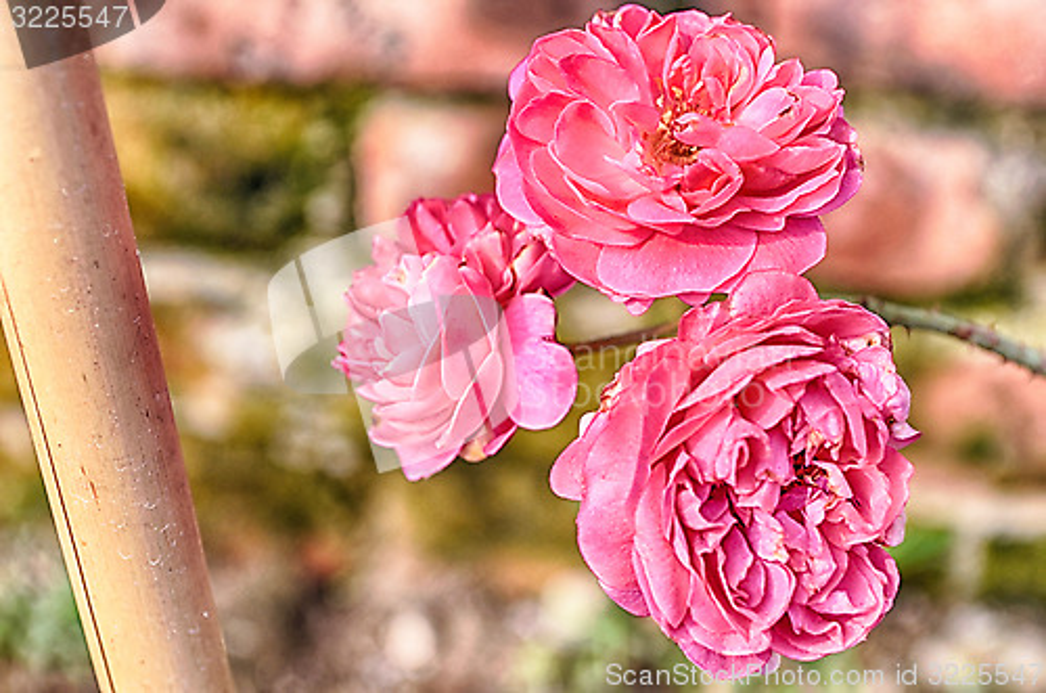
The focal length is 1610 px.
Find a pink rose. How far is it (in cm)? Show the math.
Position in the image: (749, 478)
Edges: (703, 666), (800, 281)
Span in pixels = √((800 - 703)² + (666 - 281)²) = 397 px
Real span ≈ 7.2 cm
Depth = focal length · real span / span in pixels = 1610 · 7.2 / 397 = 29.2 cm
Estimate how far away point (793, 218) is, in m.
0.305
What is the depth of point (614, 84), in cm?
30.5
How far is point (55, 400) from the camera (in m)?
0.285
